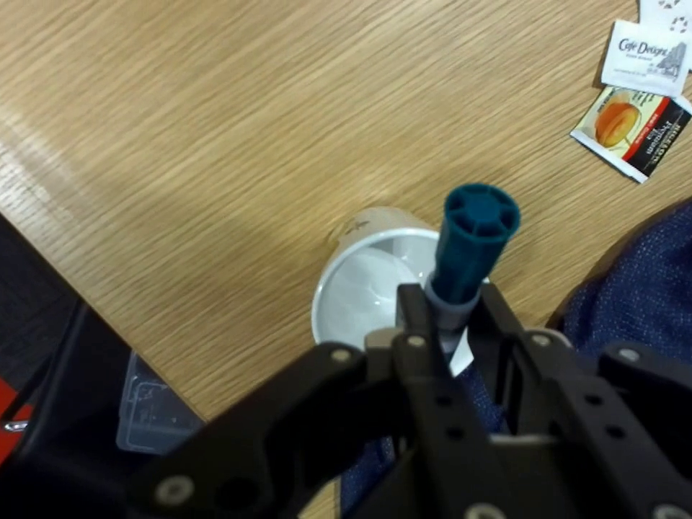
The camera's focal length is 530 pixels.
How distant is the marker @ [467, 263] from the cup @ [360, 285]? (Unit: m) approximately 0.142m
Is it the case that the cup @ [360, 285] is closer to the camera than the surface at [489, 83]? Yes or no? yes
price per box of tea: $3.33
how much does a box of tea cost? $3.33
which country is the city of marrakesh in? morocco
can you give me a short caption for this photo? a black gripper holds a teal-tipped object over a white-lined cup on a wooden table.
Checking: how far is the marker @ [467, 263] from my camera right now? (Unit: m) approximately 0.133m
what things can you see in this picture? a cup, a teal-capped marker-like object, packets, dark blue fabric, a table and a black gripper
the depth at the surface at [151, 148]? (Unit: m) approximately 0.319m
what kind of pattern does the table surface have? it has a light wood grain with fine streaks running across it.
